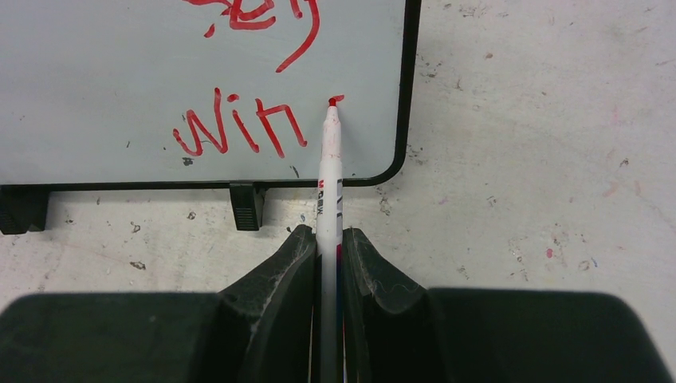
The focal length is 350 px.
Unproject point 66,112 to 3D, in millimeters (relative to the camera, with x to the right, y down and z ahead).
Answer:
(-132, -38, 168)

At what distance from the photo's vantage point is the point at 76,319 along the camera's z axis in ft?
0.100

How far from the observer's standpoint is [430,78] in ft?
0.748

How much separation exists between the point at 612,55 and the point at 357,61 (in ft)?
0.636

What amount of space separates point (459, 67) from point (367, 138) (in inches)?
4.15

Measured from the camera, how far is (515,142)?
0.711ft

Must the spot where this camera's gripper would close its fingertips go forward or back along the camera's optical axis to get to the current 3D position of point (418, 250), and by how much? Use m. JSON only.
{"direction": "forward", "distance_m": 0.058}

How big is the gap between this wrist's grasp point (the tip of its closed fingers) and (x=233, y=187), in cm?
6.5

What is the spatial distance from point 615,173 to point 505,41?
10.9 cm

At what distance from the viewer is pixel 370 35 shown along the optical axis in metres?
0.137

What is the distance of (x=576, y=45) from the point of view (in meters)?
0.227

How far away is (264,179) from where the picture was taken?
0.190 meters

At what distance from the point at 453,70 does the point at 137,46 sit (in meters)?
0.183

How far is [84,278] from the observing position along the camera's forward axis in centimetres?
21.5

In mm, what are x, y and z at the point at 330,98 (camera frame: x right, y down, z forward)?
(-2, -42, 156)

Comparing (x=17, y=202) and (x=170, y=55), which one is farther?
(x=17, y=202)

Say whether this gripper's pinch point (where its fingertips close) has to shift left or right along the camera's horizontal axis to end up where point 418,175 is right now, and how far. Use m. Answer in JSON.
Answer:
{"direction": "right", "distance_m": 0.055}

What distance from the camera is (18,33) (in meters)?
0.144

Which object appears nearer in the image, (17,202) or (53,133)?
(53,133)

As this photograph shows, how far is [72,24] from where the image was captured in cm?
14.0

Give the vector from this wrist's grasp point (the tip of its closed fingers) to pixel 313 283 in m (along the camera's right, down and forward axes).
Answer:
(-0.004, 0.013, -0.033)

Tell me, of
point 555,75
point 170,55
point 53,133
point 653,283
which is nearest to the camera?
point 170,55

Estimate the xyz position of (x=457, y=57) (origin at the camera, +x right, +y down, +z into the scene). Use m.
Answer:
(0.081, -0.089, 0.230)

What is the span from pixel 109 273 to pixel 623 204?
31.8 centimetres

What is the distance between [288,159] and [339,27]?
0.230 feet

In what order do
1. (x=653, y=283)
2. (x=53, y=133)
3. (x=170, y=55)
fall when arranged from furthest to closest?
1. (x=653, y=283)
2. (x=53, y=133)
3. (x=170, y=55)

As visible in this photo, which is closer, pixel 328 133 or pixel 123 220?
pixel 328 133
